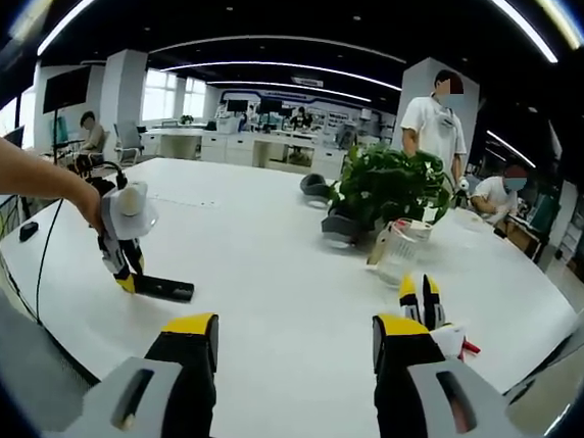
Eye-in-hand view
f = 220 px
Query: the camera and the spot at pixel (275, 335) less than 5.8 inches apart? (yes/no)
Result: No.
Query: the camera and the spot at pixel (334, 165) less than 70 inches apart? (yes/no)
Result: No.
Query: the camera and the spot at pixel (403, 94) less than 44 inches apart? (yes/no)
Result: No.
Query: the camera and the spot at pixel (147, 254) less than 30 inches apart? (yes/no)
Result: Yes.
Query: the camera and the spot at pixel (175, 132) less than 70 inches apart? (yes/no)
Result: No.
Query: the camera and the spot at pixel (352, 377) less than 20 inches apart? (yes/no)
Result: Yes.
